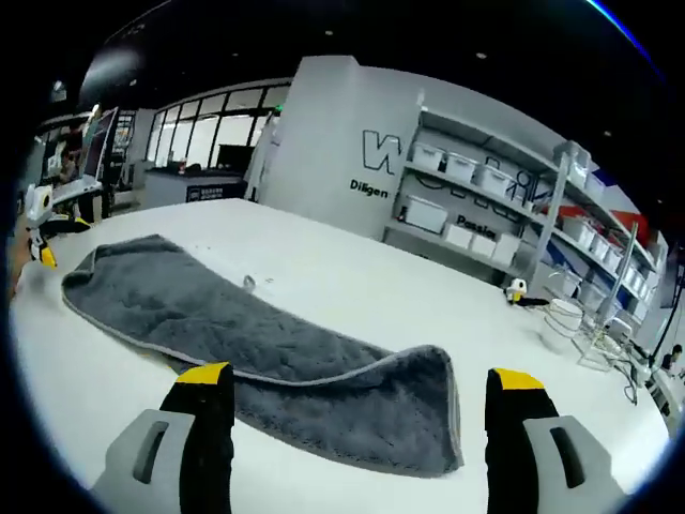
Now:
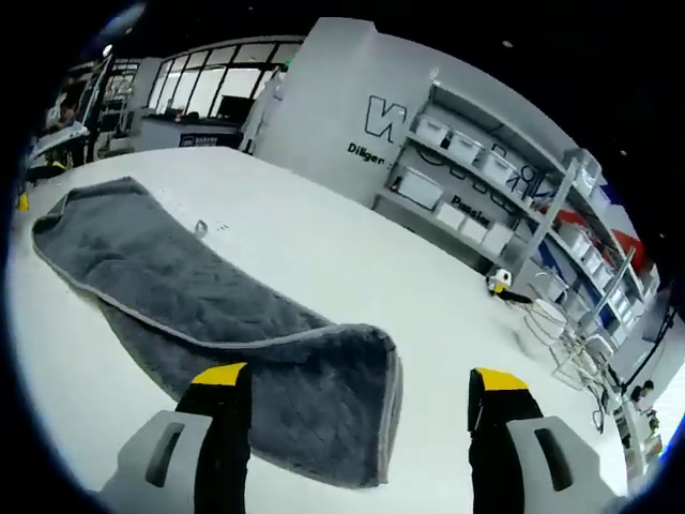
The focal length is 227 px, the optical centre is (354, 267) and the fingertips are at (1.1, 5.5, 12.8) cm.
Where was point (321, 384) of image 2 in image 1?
[397, 399]
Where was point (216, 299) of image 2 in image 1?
[290, 345]
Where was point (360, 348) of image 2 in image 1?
[423, 365]
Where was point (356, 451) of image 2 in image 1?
[436, 445]
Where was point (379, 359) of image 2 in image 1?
[439, 370]
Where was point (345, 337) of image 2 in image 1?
[411, 359]
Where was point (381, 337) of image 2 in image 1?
[439, 353]
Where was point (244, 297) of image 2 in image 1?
[312, 340]
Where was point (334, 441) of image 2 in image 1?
[417, 441]
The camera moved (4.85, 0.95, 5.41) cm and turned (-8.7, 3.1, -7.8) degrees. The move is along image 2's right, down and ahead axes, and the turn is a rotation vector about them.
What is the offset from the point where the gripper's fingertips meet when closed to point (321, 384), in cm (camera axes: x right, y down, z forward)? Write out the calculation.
Same point in image 1: (397, 399)
Lens distortion: too large to triangulate
Depth ≈ 19.1 cm
Right of the camera ≈ -3.1 cm
Down from the camera ≈ 11.0 cm
Offset = (right, down, depth) - fingertips = (-3.1, 11.0, 19.1) - (1.1, 5.5, 12.8) = (-4.2, 5.5, 6.3) cm
Between the fingers? no
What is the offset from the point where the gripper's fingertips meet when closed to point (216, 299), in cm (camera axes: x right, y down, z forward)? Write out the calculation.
Same point in image 1: (290, 345)
Lens distortion: too large to triangulate
Depth ≈ 22.3 cm
Right of the camera ≈ -15.7 cm
Down from the camera ≈ 3.6 cm
Offset = (right, down, depth) - fingertips = (-15.7, 3.6, 22.3) - (1.1, 5.5, 12.8) = (-16.8, -1.9, 9.5) cm
Between the fingers? no
